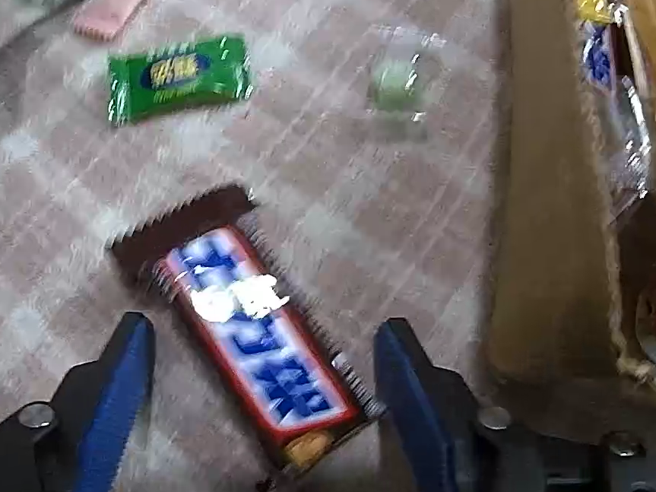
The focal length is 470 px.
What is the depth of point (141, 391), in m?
0.104
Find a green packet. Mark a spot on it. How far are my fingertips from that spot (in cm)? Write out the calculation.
Where the fingertips would meet: at (263, 335), depth ≈ 12.9 cm
Green packet: at (195, 74), depth ≈ 14.2 cm
Forward = object depth - fingertip depth = 14.2 - 12.9 = 1.3 cm
Right of the fingertips ≈ -2.1 cm
Down from the fingertips ≈ -7.8 cm
Distance = √(forward² + right² + down²) = √(1.3² + (-2.1)² + (-7.8)²) = 8.2 cm
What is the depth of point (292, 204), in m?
0.133
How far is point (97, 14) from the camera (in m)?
0.157
